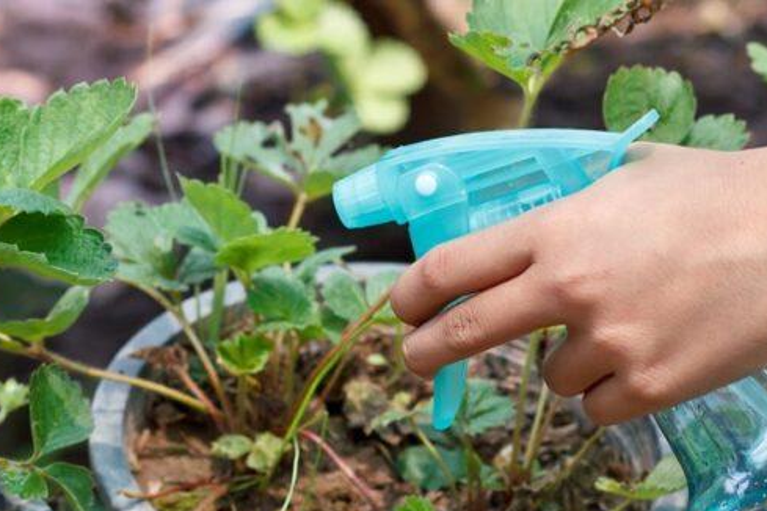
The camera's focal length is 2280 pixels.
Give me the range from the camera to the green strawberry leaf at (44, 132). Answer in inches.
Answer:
31.3 in
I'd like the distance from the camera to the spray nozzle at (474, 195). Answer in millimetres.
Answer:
759 mm
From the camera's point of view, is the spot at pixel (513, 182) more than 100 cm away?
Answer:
No
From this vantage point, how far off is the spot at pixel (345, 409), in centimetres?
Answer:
96.7 cm
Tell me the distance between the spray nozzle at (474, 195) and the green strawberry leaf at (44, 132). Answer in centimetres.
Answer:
15.4 cm
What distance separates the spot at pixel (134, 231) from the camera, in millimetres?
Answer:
937 mm
